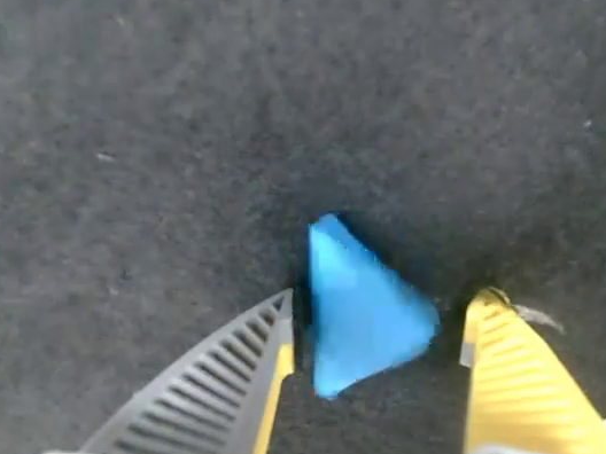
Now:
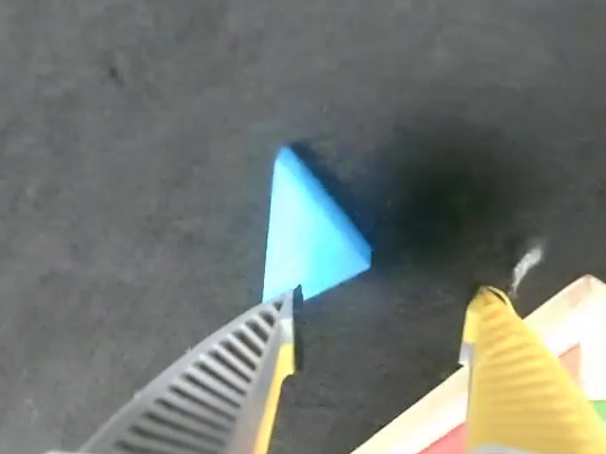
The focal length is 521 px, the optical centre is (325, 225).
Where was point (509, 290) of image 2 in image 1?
hidden
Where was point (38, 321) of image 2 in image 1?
[32, 343]
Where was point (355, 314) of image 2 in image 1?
[402, 398]
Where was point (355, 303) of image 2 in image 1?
[407, 386]
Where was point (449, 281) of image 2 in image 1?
hidden
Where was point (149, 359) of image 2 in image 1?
hidden
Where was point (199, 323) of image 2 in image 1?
hidden
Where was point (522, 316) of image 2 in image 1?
hidden
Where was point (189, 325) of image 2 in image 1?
hidden
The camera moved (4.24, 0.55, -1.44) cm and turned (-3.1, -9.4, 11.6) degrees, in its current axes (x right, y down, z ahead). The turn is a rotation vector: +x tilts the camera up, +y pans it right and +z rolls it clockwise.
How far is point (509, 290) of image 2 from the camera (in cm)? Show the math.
Match in image 1: hidden, so can't triangulate
Depth by eye ≈ 13.9 cm
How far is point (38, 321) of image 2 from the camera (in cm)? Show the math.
Match in image 1: (32, 343)
Lens distortion: small
With the camera's turn undone = (32, 343) rotated by (3.1, 9.4, -11.6) degrees = (162, 350)
Disparity in x = 162 - 38 = 124 px
Pixels from centre = 162 - 325 = -163 px
Depth = (focal length × move right - pixels from centre × move ahead) / disparity = (521 × 4.24 - (-163) × (-1.44)) / 124 = (2209.04 - 234.72) / 124 = 1974.32 / 124 = 15.9 cm
